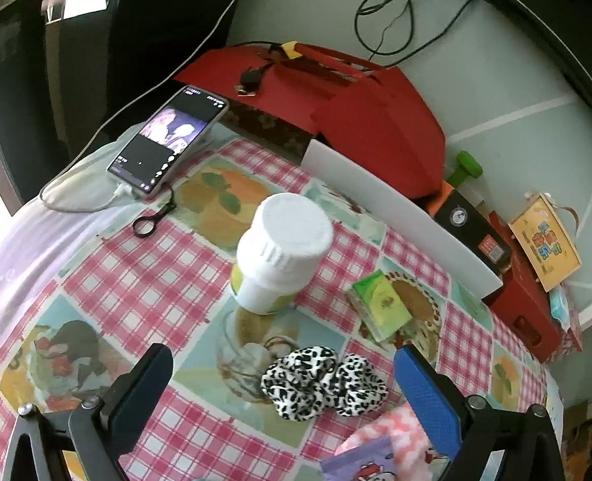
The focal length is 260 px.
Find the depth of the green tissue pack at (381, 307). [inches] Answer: 9.5
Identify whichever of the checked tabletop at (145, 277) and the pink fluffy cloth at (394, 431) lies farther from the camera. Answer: checked tabletop
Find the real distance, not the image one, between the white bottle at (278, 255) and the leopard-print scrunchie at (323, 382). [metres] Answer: 0.106
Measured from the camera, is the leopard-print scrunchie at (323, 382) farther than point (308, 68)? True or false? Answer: False
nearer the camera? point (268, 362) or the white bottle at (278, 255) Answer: white bottle at (278, 255)
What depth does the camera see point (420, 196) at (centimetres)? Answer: 36.1
